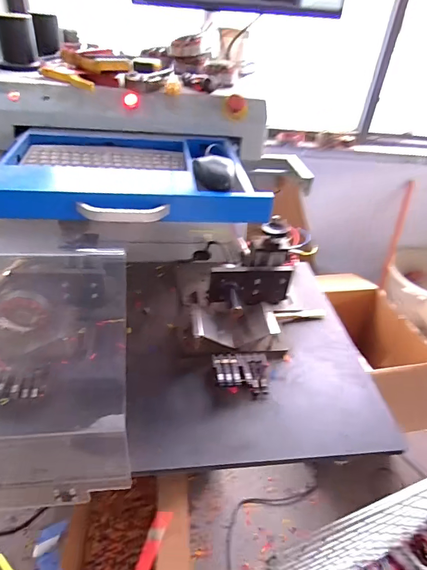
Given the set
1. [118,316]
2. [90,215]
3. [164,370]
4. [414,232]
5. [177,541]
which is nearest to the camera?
[90,215]

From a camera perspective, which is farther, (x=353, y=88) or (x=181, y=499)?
(x=353, y=88)

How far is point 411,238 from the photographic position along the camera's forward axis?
204.7cm

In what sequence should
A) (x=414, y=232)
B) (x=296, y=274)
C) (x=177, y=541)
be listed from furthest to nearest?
(x=414, y=232)
(x=177, y=541)
(x=296, y=274)

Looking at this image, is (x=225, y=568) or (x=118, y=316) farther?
(x=225, y=568)

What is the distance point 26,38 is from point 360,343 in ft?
5.13

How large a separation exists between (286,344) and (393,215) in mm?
1331

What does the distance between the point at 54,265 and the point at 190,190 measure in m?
0.35

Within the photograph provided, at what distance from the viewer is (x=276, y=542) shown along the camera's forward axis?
1.22m

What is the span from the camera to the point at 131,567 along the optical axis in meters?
1.16

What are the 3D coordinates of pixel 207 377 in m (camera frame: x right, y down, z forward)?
(-0.011, 0.181, 0.744)

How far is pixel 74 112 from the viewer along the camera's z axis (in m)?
0.77

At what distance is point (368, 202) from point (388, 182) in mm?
140

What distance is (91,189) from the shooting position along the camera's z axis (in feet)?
1.94

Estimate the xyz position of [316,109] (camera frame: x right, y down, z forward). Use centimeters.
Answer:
(46.5, -78.8, 171.9)

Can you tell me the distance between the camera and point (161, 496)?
1210 mm

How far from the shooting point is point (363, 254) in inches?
79.52

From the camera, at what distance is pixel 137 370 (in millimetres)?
736

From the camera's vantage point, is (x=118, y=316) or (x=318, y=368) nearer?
(x=318, y=368)

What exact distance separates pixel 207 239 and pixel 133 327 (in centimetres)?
33.3

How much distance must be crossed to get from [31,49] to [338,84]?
1.26 meters

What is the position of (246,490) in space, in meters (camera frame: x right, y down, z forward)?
(0.114, 0.714, 1.328)

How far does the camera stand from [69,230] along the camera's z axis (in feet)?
2.52
